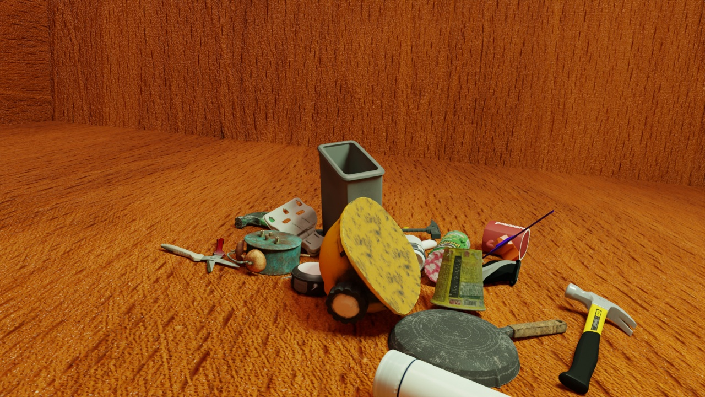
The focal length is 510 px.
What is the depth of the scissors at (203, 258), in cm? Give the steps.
Edge pixels: (160, 245), (239, 266)
True size across the view ≈ 17.3 cm
Size in the image = √((239 - 160)² + (266 - 245)²) = 82 px
Depth = focal length × true size / size in the image = 510 × 17.3 / 82 = 107.6 cm
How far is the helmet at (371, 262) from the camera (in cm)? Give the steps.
Edge pixels: (356, 198), (356, 320)
True size across the view ≈ 21.9 cm
Size in the image = 320 - 198 = 122 px
Depth = focal length × true size / size in the image = 510 × 21.9 / 122 = 91.5 cm
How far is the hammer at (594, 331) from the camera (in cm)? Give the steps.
Edge pixels: (608, 300), (563, 385)
True size across the view ≈ 15.8 cm
Size in the image = √((608 - 563)² + (385 - 300)²) = 96 px
Depth = focal length × true size / size in the image = 510 × 15.8 / 96 = 83.9 cm
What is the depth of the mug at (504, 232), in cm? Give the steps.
Edge pixels: (482, 236), (528, 246)
True size across the view ≈ 11.9 cm
Size in the image = √((528 - 482)² + (246 - 236)²) = 47 px
Depth = focal length × true size / size in the image = 510 × 11.9 / 47 = 129.1 cm
